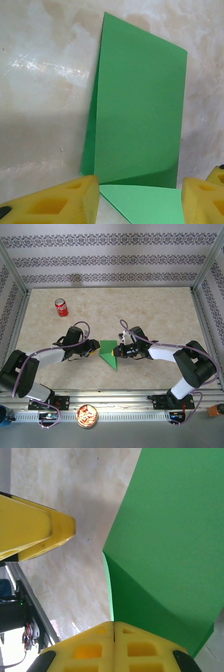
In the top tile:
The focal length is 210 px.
**Determine whether the paper near x=137, y=119 is within 10 centimeters of the end-effector fingertips.**
Yes.

